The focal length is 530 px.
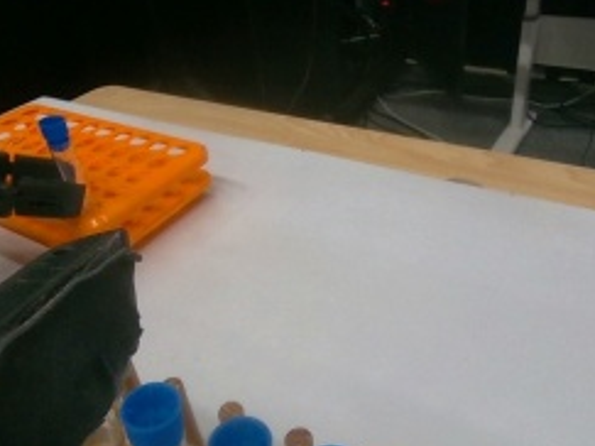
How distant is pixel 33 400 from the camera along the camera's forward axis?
67 mm

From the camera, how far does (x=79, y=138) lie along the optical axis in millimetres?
485

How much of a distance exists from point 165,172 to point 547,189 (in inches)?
12.70

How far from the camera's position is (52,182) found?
357 mm

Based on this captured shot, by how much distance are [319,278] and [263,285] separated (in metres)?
0.039

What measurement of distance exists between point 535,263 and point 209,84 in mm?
1528

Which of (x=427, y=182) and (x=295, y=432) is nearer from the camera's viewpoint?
(x=295, y=432)

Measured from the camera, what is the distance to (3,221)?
448 millimetres

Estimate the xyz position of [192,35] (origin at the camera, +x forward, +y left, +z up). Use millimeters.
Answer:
(1648, 318, 573)

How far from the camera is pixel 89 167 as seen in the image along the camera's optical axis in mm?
436

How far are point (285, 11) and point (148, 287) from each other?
1340mm

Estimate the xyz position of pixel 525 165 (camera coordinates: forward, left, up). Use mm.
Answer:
(486, -216, 54)

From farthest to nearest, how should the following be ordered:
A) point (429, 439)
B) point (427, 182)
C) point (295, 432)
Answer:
point (427, 182) → point (429, 439) → point (295, 432)

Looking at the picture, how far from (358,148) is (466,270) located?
23.0 cm

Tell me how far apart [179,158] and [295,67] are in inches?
50.85

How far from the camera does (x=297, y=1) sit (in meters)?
1.519

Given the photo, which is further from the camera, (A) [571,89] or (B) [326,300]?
(A) [571,89]

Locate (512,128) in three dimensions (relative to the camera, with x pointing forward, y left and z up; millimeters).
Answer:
(1683, -706, 308)

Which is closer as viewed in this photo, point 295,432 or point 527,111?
point 295,432

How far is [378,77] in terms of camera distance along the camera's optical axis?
2040 mm

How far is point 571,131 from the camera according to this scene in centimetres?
170.0

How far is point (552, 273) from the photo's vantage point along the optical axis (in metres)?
0.344

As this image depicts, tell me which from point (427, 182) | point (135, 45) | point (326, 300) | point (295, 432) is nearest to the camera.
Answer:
point (295, 432)
